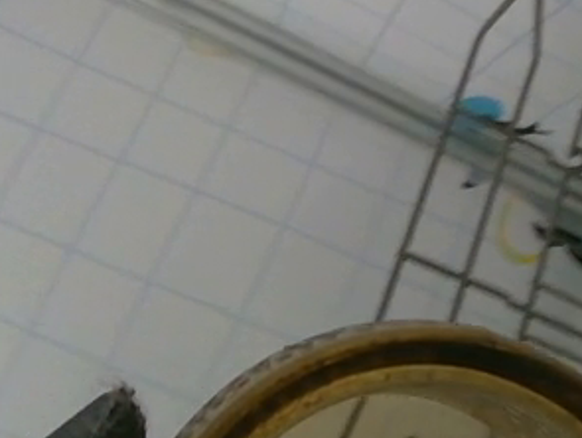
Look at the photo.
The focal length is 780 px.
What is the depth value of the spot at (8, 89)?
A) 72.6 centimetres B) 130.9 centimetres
A) 72.6 centimetres
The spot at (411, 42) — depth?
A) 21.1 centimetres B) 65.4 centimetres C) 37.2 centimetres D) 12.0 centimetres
B) 65.4 centimetres
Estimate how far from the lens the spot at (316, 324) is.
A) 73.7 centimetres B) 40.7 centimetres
A) 73.7 centimetres
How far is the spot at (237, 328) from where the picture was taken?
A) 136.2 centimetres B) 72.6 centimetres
B) 72.6 centimetres
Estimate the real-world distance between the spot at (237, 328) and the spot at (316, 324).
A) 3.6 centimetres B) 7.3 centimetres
B) 7.3 centimetres
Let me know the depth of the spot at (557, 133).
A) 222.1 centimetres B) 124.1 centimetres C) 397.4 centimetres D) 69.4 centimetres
D) 69.4 centimetres
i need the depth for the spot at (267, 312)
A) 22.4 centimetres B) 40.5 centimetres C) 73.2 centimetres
C) 73.2 centimetres
